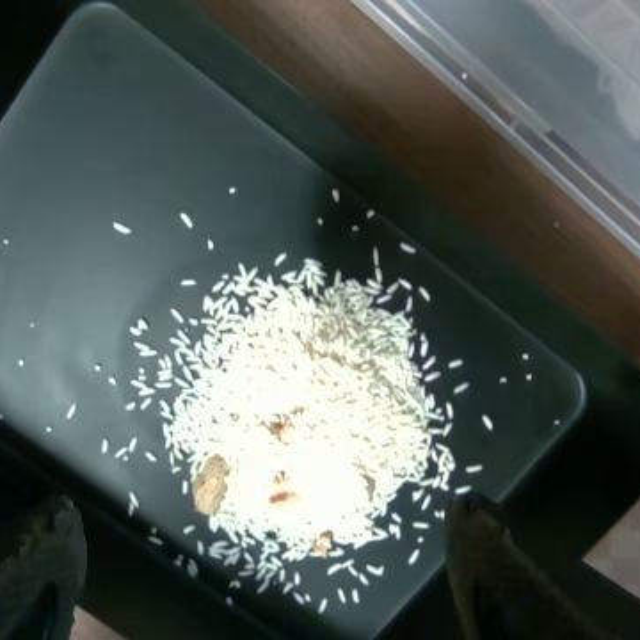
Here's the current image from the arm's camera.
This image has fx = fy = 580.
in gripper-cam coordinates, is the black tray located at (134, 132) an up move or a down move? Tell me briefly.
Camera frame says up.
How far must I translate sideways so my jaws align with the black tray located at (134, 132)? Measure in mm. A rough figure will do. Tell me briefly.
Best guess: 46 mm to the left.
Give the along-axis distance from the fingertip plane to the black tray located at (134, 132). Measure in mm. A rough figure will do. Tell me briefly.
Something like 152 mm.
